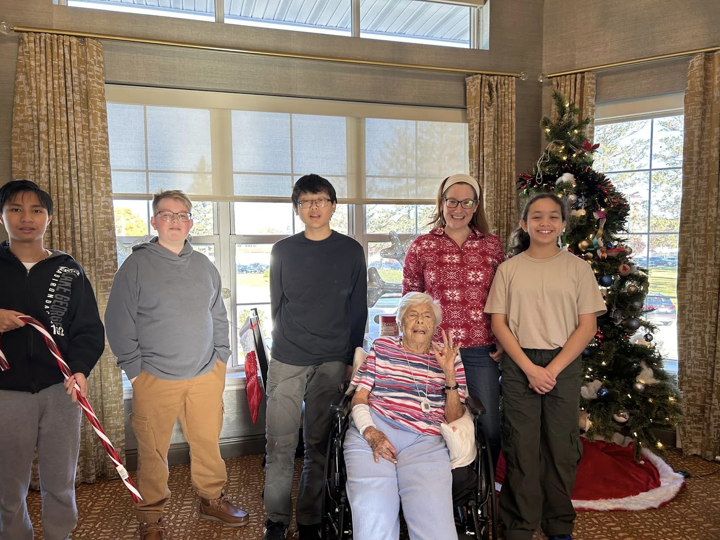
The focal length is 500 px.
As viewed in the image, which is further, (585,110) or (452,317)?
(585,110)

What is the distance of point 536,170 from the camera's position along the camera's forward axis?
3115mm

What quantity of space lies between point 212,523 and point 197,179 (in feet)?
6.54

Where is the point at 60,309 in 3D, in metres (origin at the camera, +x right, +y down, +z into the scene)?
(-1.22, 0.16, 2.04)

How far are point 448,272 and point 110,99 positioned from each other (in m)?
2.25

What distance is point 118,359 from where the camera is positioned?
2.23m

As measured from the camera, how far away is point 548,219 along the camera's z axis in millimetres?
2260

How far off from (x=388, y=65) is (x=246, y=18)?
97 cm

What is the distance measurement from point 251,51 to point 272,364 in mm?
1947

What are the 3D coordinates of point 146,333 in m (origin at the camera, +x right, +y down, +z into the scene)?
(-0.97, 0.29, 2.26)

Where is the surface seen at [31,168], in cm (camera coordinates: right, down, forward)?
(-184, -57, 281)

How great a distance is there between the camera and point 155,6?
3.14 meters

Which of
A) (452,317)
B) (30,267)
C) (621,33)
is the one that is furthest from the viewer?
(621,33)

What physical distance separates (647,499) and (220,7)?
3806 mm

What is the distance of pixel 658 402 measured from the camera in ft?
9.38

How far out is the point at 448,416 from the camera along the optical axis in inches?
82.4

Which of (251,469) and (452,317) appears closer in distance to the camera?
(452,317)

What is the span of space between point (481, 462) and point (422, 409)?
0.31 meters

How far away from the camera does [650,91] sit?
11.1ft

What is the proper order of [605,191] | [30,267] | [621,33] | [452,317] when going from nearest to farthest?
[30,267] → [452,317] → [605,191] → [621,33]

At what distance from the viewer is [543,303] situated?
227 cm

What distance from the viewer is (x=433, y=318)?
2240mm

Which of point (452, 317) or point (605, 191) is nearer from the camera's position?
point (452, 317)
